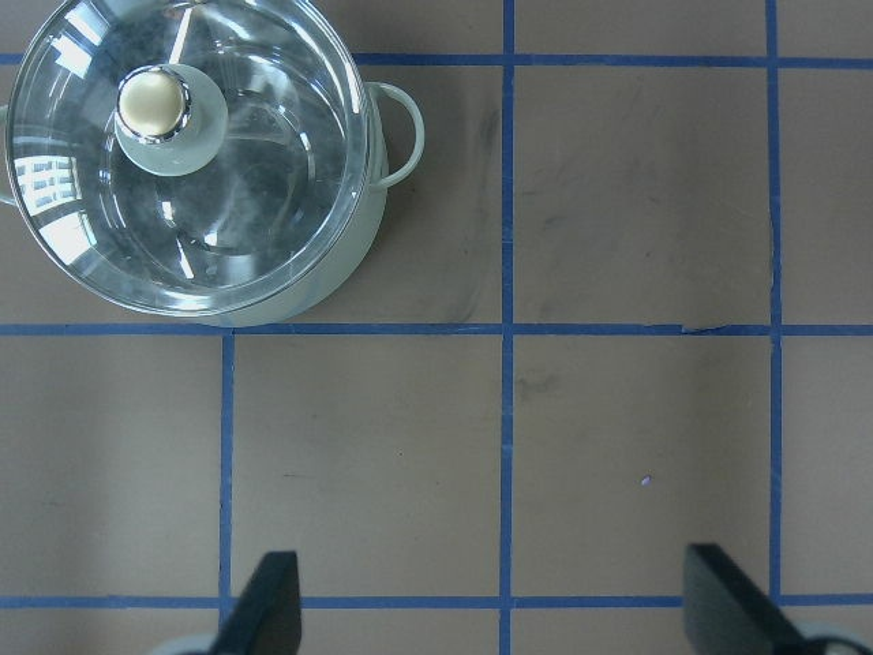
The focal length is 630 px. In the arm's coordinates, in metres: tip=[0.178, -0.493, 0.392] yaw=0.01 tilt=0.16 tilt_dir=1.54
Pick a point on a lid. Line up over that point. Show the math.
Lid: pixel (186, 137)
Where the gripper would land: (453, 422)
Gap right in the picture ≈ -0.157 m
Gap up in the picture ≈ 0.185 m
Picture right, in the arm's axes = (cos(yaw), sin(yaw)) = (cos(0.01), sin(0.01)) = (1.000, 0.010)
Picture up, in the arm's axes = (-sin(yaw), cos(yaw)) = (-0.010, 1.000)
Move = gap right × picture right + gap up × picture up = -0.157 × (1.000, 0.010) + 0.185 × (-0.010, 1.000) = (-0.159, 0.183) m
Target = tip + move = (0.178, -0.493) + (-0.159, 0.183) = (0.019, -0.310) m
Distance to move = √((-0.159)² + 0.183²) = 0.242 m
Lined up to begin with (within 0.02 m)? 0.242 ≥ 0.02, so no
